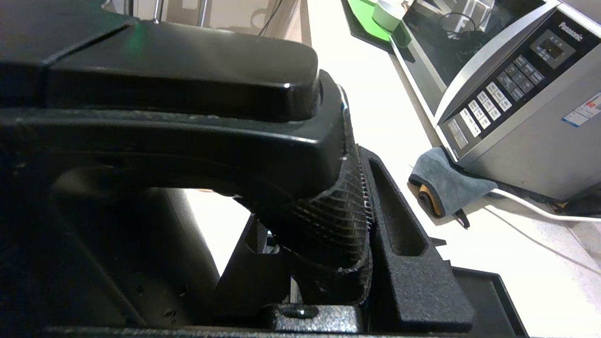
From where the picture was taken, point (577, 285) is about 53.8 cm away.
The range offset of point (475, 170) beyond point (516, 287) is 10.1 cm.
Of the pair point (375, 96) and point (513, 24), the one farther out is point (375, 96).
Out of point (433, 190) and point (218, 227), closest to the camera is point (218, 227).
